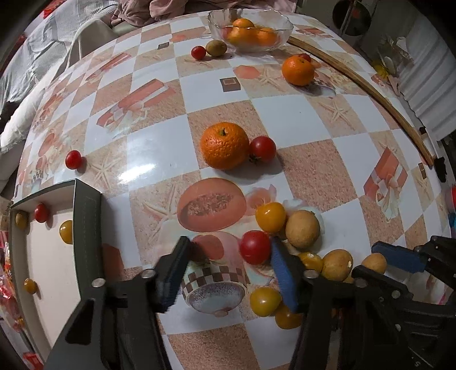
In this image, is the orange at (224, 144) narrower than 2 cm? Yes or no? No
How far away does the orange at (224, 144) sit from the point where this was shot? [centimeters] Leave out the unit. 11.4
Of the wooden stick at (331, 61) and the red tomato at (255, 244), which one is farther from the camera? wooden stick
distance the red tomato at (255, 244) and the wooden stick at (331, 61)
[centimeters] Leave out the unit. 28.3
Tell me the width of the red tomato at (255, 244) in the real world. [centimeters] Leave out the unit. 2.0
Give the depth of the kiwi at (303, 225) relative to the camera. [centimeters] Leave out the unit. 10.5
